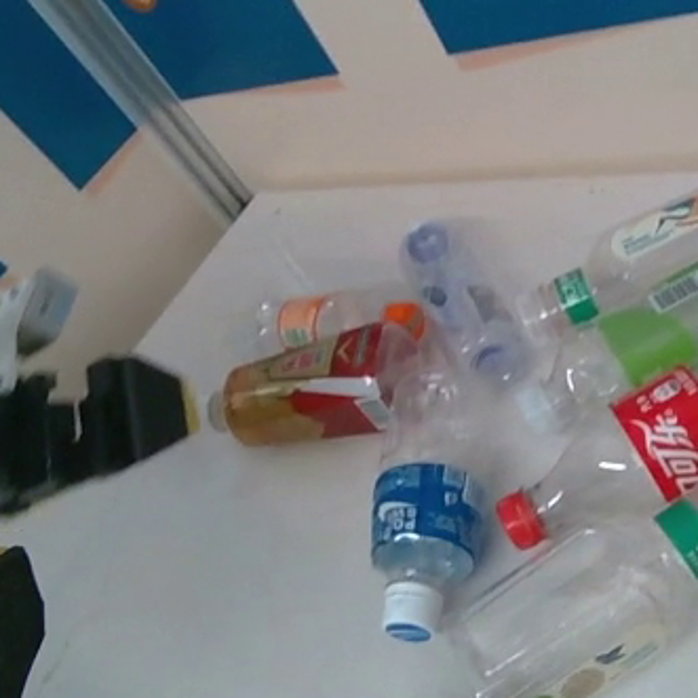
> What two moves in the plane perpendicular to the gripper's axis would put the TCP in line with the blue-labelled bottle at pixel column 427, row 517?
left 0.007 meters, down 0.238 meters
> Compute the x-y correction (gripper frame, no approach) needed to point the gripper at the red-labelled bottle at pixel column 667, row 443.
right 0.114 meters, down 0.180 meters
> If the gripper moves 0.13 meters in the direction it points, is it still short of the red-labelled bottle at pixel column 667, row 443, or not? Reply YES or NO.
YES
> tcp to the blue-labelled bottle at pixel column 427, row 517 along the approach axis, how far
0.280 meters
